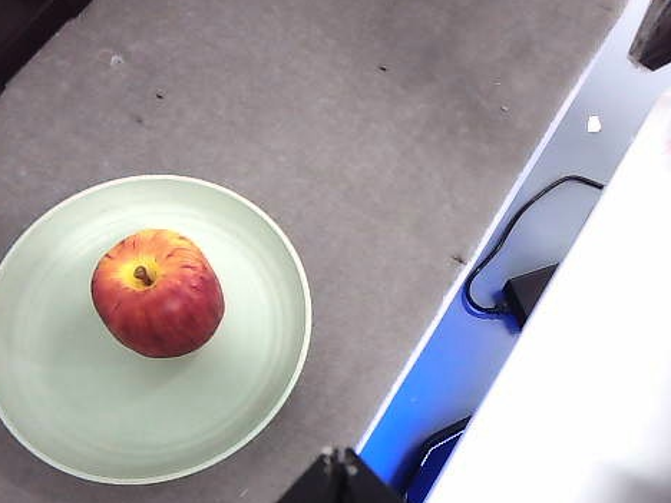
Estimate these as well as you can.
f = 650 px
> If someone wrote a minus sign in front of their answer for the length of the apple minus the length of the plate at pixel column 113, row 416, did they err?
No.
> Suppose the length of the apple minus the length of the plate at pixel column 113, row 416 came out below zero. Must something have gone wrong?
No.
